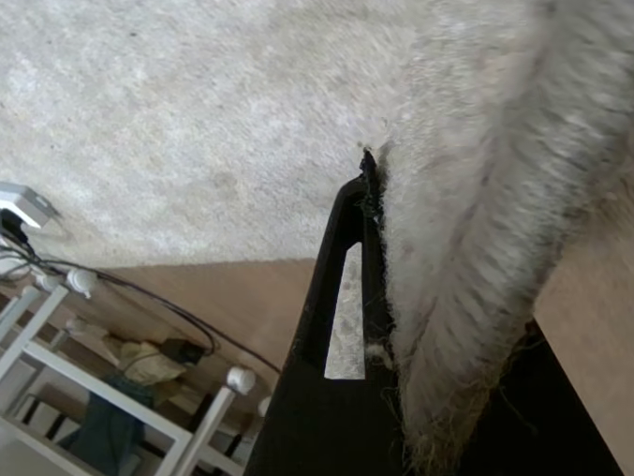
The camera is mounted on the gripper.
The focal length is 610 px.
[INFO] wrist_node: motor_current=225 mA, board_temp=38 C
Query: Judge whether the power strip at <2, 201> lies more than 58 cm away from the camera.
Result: Yes
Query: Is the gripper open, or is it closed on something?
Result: closed on fabric
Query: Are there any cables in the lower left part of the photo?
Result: Yes, dark cables run through the lower left part of the photo.
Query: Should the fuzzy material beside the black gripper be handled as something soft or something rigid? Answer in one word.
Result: soft
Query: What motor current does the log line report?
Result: 225 mA
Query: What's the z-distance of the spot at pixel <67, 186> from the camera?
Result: 74 cm
